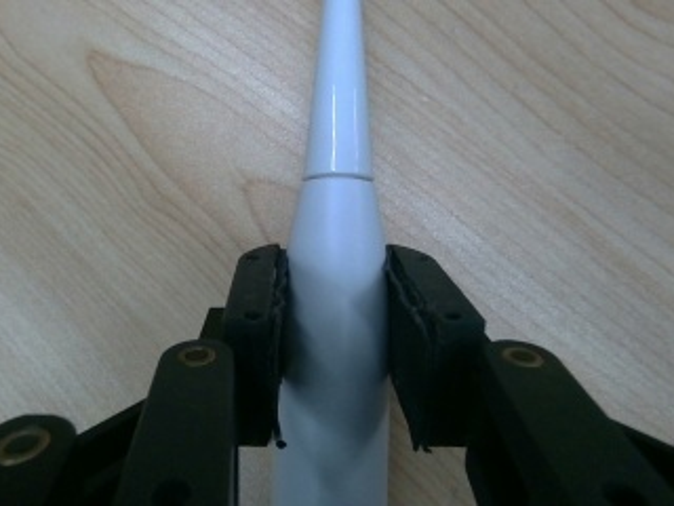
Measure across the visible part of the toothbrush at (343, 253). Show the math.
Physical span ≈ 1.9 cm
Edges: (288, 252), (385, 254)
Span in pixels = √((385 − 288)² + (254 − 252)²) = 97 px
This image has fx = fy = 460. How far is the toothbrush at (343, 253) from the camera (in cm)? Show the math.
Depth = focal length × physical span / span in pixels = 460 × 1.9 / 97 = 9.0 cm
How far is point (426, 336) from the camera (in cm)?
7.1
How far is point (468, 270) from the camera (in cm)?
11.1
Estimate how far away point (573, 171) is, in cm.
10.9
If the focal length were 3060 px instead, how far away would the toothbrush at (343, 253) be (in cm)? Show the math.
Depth = focal length × physical span / span in pixels = 3060 × 1.9 / 97 = 59.9 cm
